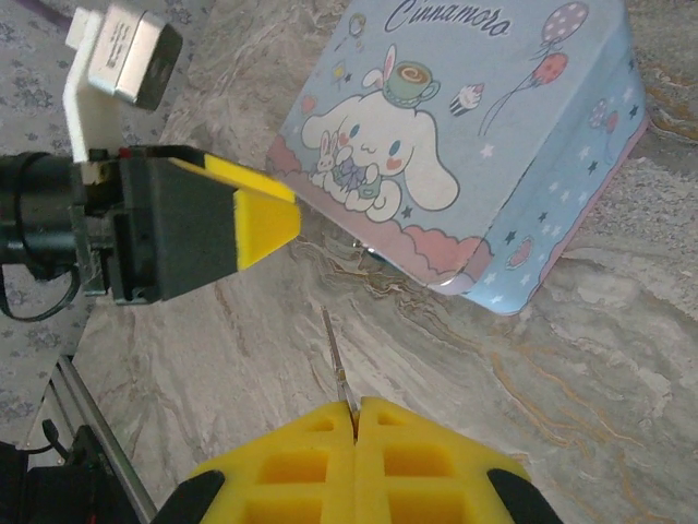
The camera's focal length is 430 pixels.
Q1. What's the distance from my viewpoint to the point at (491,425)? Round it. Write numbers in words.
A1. twenty-one centimetres

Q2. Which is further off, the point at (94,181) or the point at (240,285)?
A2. the point at (240,285)

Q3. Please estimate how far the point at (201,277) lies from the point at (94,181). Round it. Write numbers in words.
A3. six centimetres

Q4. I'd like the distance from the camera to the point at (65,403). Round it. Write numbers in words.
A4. sixty centimetres

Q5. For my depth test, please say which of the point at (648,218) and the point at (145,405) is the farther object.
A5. the point at (145,405)

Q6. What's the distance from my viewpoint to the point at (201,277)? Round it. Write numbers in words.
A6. eighteen centimetres

